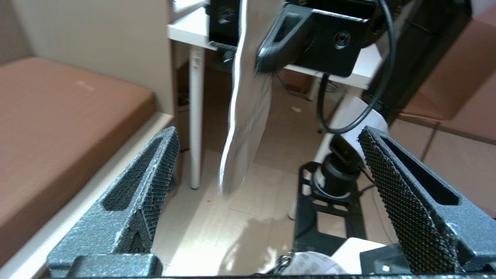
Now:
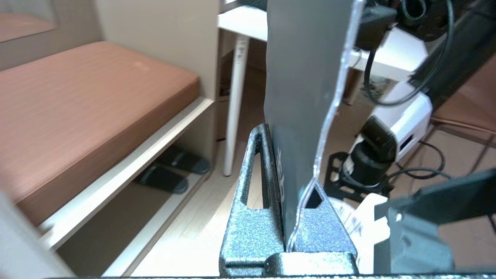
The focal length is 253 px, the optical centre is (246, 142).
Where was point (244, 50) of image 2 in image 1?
[200, 62]
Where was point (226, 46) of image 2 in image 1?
[180, 57]
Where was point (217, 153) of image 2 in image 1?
[182, 165]
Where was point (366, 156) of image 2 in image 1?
[336, 169]
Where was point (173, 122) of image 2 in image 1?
[129, 145]
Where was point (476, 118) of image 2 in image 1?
[424, 109]
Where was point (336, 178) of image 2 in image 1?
[308, 192]
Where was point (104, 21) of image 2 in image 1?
[32, 34]
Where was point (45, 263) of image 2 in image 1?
out of view
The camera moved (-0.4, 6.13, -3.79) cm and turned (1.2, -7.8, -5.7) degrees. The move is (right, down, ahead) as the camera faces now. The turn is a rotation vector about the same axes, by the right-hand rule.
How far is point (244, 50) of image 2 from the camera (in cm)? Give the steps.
Match in image 1: (200, 62)
Lens distortion: small
With the camera's turn undone = (200, 62) rotated by (-1.2, 7.8, 5.7) degrees = (243, 66)
Shift in y = 66 − 50 = 16 px
Pixels from centre = 66 − 142 = -76 px
Depth = (focal length × move down − pixels from centre × move ahead) ÷ shift = (253 × 6.13 − (-76) × (-3.79)) ÷ 16 = (1550.89 − 288.04) ÷ 16 = 1262.85 ÷ 16 = 78.9 cm
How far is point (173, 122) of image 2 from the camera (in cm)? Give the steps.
Match in image 1: (129, 145)
Lens distortion: small
With the camera's turn undone = (129, 145) rotated by (-1.2, 7.8, 5.7) degrees = (169, 141)
Shift in y = 141 − 122 = 19 px
Pixels from centre = 141 − 142 = -1 px
Depth = (focal length × move down − pixels from centre × move ahead) ÷ shift = (253 × 6.13 − (-1) × (-3.79)) ÷ 19 = (1550.89 − 3.79) ÷ 19 = 1547.1 ÷ 19 = 81.4 cm
